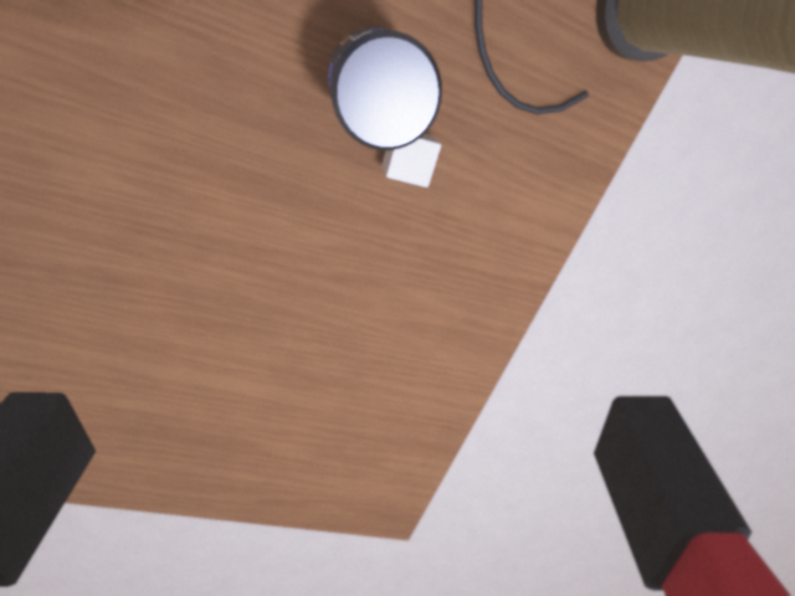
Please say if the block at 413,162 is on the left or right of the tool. Right
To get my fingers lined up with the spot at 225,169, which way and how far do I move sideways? Left: 14.3 cm
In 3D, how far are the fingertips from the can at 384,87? 27.9 cm
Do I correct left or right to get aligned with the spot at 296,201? Left
